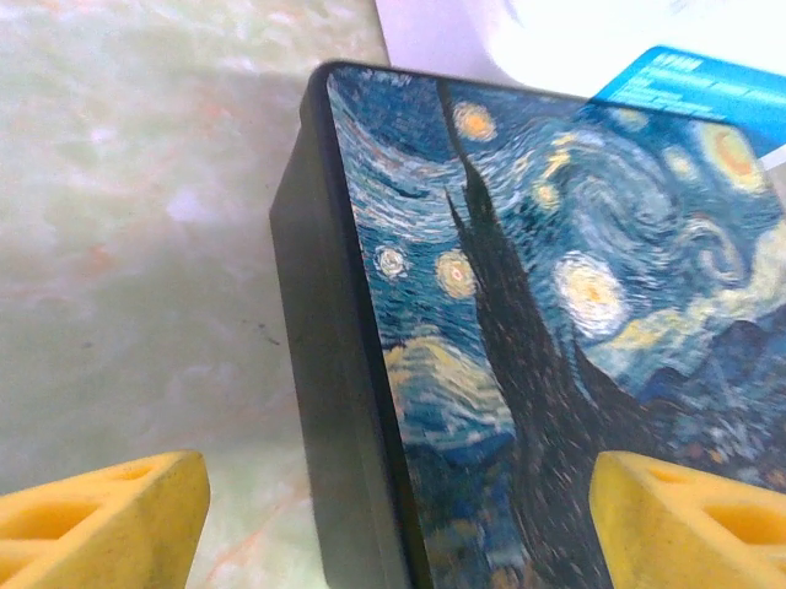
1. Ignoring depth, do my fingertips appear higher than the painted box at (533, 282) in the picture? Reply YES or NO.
NO.
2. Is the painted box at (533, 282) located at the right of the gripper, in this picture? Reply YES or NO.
YES.
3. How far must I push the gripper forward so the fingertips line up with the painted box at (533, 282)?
7.2 centimeters.
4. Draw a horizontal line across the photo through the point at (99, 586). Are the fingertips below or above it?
Above.
